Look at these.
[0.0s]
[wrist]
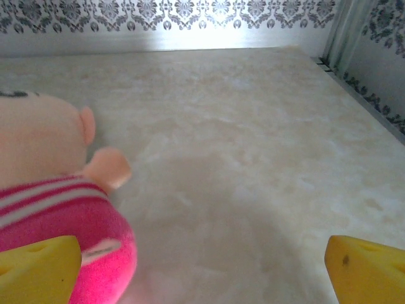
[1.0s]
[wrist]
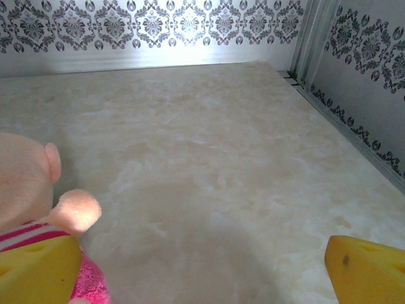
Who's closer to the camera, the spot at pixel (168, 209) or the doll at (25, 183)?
the doll at (25, 183)
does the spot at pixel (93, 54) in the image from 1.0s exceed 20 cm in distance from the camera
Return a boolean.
true
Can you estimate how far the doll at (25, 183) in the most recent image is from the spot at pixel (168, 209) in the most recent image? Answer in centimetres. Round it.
~11 cm
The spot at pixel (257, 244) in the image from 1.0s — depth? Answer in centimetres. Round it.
~20 cm
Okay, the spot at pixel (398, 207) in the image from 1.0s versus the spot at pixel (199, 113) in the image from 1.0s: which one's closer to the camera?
the spot at pixel (398, 207) in the image from 1.0s
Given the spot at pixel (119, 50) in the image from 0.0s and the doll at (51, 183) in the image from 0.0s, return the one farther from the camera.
the spot at pixel (119, 50) in the image from 0.0s
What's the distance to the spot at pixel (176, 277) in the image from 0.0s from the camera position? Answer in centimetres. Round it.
~16 cm
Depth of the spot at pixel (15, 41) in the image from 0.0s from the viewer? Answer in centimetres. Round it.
~41 cm
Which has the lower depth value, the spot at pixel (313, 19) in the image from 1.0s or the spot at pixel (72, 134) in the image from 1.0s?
the spot at pixel (72, 134) in the image from 1.0s
